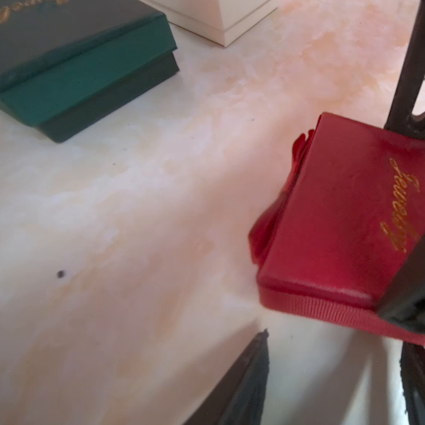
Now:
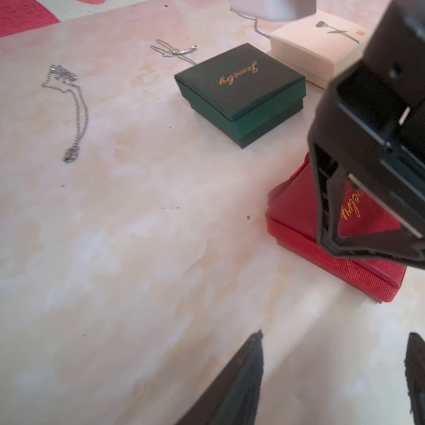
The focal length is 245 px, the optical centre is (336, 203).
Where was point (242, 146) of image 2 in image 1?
[59, 139]
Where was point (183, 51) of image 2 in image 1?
out of view
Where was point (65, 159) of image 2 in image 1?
out of view
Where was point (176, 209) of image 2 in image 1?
out of view
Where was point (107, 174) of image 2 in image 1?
out of view
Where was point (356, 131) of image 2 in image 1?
moved
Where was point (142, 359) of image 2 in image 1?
out of view
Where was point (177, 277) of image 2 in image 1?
out of view
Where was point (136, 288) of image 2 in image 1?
out of view
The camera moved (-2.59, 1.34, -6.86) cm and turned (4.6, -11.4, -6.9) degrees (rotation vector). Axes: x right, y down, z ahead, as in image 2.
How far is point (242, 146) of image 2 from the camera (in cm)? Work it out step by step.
Match in image 1: (59, 139)
Lens distortion: small, but non-square pixels can throw off triangulation
Depth ≈ 22.2 cm
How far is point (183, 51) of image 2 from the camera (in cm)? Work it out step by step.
Match in image 1: out of view, so can't triangulate
Depth ≈ 30.5 cm
